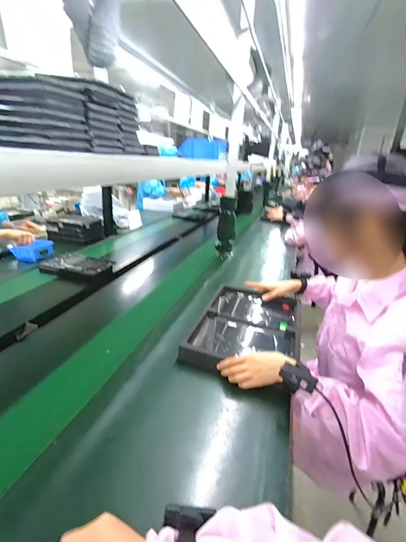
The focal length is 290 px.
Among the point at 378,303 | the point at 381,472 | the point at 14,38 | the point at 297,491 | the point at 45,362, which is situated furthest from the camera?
the point at 297,491

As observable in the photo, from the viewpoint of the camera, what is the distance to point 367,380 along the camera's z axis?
0.537 m

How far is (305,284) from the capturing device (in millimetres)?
990

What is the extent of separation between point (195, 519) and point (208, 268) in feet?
3.338

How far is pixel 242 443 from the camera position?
528 millimetres

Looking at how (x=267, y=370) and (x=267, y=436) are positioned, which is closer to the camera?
(x=267, y=436)

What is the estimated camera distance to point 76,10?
0.979 meters

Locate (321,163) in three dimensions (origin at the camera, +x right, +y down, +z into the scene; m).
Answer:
(0.893, -0.808, 2.180)

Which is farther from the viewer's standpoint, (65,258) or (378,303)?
(65,258)

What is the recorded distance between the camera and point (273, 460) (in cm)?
50.3

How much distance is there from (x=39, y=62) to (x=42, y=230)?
2.678 ft

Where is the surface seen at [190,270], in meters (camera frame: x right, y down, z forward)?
(-0.054, -0.002, 1.265)

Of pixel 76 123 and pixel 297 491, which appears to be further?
pixel 297 491

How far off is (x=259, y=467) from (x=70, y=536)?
29.2 centimetres

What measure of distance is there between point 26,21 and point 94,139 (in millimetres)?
417

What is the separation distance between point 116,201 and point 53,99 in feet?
3.127

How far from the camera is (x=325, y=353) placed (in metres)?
0.726

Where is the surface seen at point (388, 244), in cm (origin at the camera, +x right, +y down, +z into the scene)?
(38.8, -5.6, 60.5)

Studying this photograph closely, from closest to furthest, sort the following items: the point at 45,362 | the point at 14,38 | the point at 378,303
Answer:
the point at 378,303
the point at 45,362
the point at 14,38

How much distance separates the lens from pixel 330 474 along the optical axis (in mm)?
726

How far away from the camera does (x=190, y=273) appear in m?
1.255

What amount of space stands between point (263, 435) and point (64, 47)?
52.44 inches

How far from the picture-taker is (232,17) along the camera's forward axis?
127.9cm
